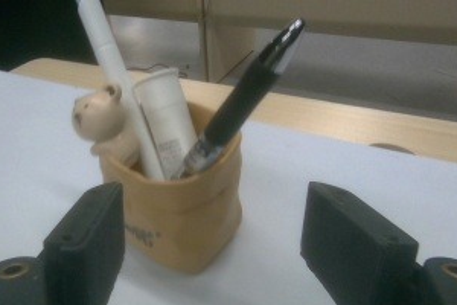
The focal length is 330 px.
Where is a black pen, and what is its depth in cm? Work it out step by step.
Location: (267, 66)
Opposite edges: (230, 93), (252, 110)
Size in pixels = sqrt((252 - 230)^2 + (110 - 93)^2) = 28 px
Real size ≈ 1.1 cm
Depth = focal length * real size / size in pixels = 330 * 1.1 / 28 = 13.0 cm
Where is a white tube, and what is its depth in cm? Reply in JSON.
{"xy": [101, 38], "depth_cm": 17.4}
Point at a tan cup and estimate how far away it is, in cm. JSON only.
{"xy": [185, 211], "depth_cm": 16.2}
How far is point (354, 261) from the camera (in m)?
0.08
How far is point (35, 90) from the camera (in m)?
0.41
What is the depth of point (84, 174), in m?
0.28
